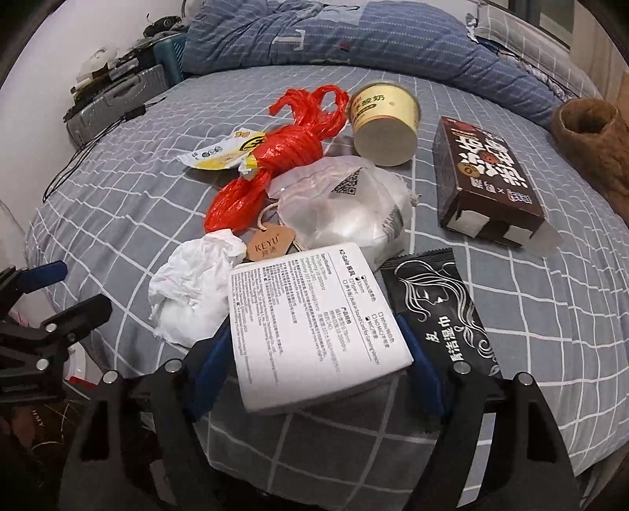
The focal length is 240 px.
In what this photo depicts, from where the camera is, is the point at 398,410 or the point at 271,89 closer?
the point at 398,410

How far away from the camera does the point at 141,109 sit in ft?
1.56

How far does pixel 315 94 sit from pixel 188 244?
0.21m

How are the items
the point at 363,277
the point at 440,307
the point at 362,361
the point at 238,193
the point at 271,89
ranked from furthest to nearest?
the point at 271,89 > the point at 238,193 > the point at 440,307 > the point at 363,277 > the point at 362,361

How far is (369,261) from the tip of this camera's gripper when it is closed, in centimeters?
5.0

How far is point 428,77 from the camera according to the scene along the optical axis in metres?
0.57

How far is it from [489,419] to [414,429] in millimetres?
50

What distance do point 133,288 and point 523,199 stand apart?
329 millimetres

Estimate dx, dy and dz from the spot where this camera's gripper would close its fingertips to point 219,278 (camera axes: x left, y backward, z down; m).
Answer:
(0.059, 0.000, -0.024)

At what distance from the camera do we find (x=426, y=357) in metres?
0.08

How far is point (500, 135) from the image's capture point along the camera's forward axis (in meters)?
0.35

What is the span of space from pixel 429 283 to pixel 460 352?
50 mm

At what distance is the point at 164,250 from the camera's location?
17.3 centimetres

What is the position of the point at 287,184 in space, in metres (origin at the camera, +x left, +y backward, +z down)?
(0.027, -0.193, -0.059)

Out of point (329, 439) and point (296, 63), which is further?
point (296, 63)

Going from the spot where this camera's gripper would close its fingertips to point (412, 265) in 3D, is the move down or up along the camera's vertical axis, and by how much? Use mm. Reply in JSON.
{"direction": "up", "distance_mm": 30}

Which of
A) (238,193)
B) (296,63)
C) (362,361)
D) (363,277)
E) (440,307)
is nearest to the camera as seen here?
(362,361)

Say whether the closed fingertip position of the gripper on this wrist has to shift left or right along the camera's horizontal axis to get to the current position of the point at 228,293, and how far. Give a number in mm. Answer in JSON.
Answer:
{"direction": "left", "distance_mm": 44}

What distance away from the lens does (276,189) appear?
0.634ft

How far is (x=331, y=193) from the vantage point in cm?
16.4

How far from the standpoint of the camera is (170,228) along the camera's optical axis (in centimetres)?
18.7

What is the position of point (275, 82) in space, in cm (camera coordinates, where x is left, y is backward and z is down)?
(11.7, -50.7, -45.3)

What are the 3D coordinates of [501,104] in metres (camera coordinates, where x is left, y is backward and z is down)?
(-0.600, -0.514, -0.504)

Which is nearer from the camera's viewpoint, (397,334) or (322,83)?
(397,334)

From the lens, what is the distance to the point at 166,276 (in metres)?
0.13

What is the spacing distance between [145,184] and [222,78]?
666 millimetres

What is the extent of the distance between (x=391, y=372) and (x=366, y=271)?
0.05 m
